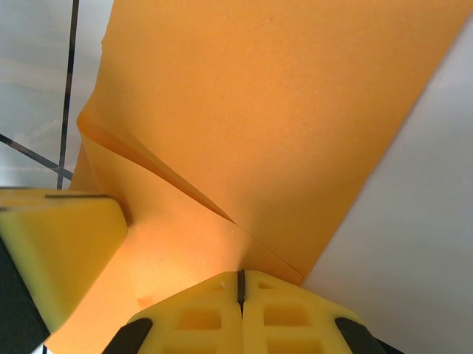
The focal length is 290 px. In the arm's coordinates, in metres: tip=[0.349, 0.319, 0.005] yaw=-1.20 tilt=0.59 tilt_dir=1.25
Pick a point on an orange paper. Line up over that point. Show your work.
Orange paper: pixel (239, 121)
Where the gripper would land: (243, 287)
Error right in the image ≈ 0.001 m
Error up in the image ≈ 0.052 m
Image right, in the arm's axes = (cos(yaw), sin(yaw)) = (cos(-1.20), sin(-1.20)) = (0.362, -0.932)
Image up, in the arm's axes = (-sin(yaw), cos(yaw)) = (0.932, 0.362)
Move = error right × image right + error up × image up = 0.001 × (0.362, -0.932) + 0.052 × (0.932, 0.362) = (0.049, 0.018) m
Target = tip + move = (0.349, 0.319) + (0.049, 0.018) = (0.398, 0.337) m
Length of the move = √(0.049² + 0.018²) = 0.052 m
Lined up to begin with (within 0.02 m)? 0.052 ≥ 0.02, so no
